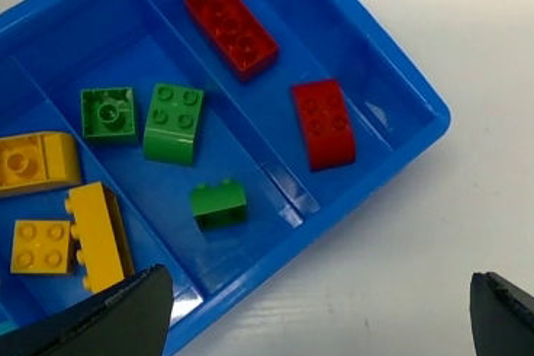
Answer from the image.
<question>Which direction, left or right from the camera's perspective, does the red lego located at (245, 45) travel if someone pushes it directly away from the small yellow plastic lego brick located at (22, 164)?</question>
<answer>right</answer>
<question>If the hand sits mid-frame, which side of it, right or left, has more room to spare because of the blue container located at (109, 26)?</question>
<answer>right</answer>
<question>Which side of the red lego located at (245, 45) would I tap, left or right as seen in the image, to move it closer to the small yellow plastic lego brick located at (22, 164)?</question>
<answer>right</answer>
